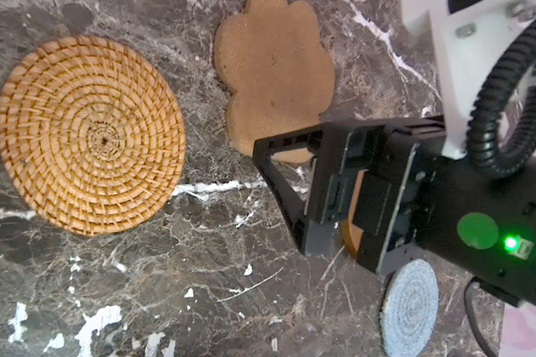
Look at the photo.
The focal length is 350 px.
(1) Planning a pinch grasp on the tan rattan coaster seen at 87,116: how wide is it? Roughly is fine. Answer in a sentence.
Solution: It measures about 10 cm.
